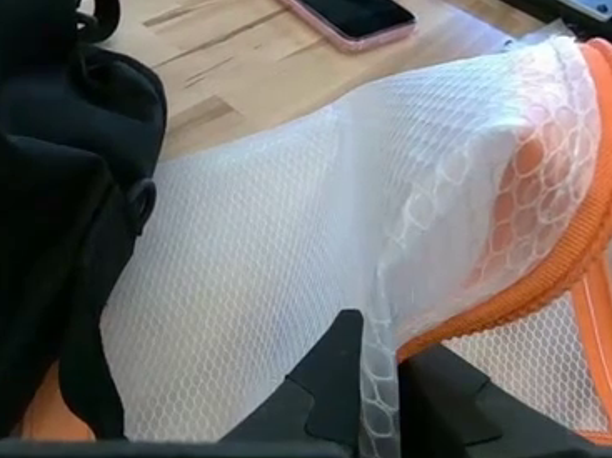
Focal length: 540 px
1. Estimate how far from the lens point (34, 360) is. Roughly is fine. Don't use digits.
one hundred seventy-two millimetres
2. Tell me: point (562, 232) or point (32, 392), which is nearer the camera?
point (562, 232)
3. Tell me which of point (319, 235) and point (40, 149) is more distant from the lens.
point (319, 235)
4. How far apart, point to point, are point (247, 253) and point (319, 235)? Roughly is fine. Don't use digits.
thirty-four millimetres
